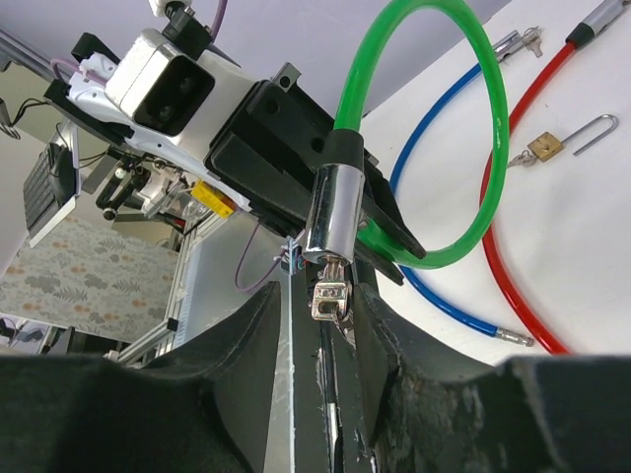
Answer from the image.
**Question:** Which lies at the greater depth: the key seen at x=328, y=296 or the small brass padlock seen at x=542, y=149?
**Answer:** the small brass padlock

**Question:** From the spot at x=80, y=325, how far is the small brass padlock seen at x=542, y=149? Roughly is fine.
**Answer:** 2242 mm

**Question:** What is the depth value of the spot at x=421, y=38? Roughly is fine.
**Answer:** 723 mm

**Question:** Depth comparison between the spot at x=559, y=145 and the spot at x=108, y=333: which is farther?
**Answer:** the spot at x=108, y=333

